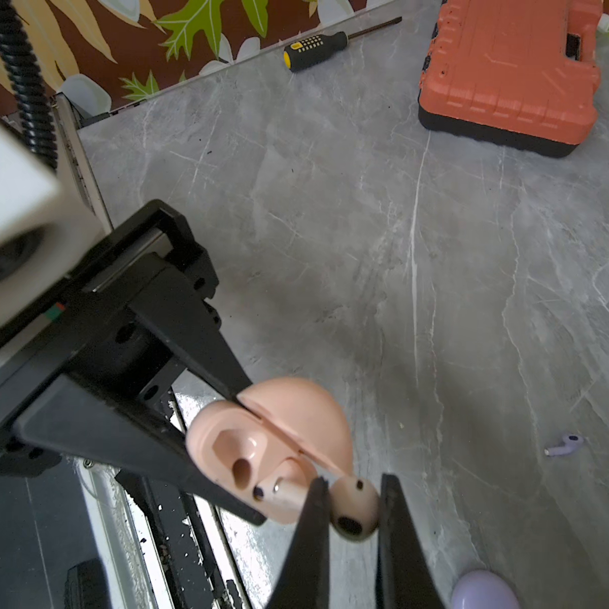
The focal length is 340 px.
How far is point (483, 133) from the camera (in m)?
0.41
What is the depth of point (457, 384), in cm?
32.0
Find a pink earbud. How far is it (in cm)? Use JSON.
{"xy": [354, 510], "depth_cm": 8.9}
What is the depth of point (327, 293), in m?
0.35
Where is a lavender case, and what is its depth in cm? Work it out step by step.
Location: (484, 590)
Edge pixels: (453, 589), (511, 589)
Apparent span = 511 - 453 = 58 px
True span ≈ 4.1 cm
Depth = focal length * true span / apparent span = 340 * 4.1 / 58 = 24.0 cm
